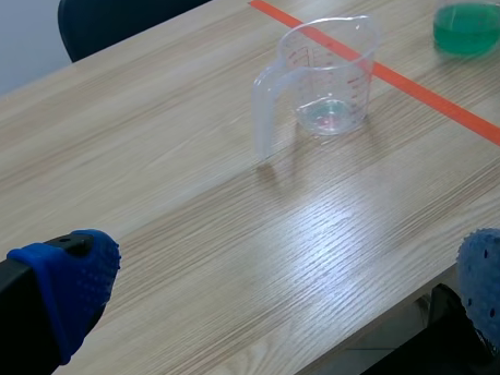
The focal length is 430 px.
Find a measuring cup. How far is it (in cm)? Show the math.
Location: (330, 89)
Opposite edges: (295, 28), (331, 134)
Size in the image = √((331 − 295)² + (134 − 28)²) = 112 px
Actual size ≈ 11.0 cm
Depth = focal length × actual size / size in the image = 430 × 11.0 / 112 = 42.2 cm
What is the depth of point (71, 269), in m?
0.090
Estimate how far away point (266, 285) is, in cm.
34.3
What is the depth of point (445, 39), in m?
0.482
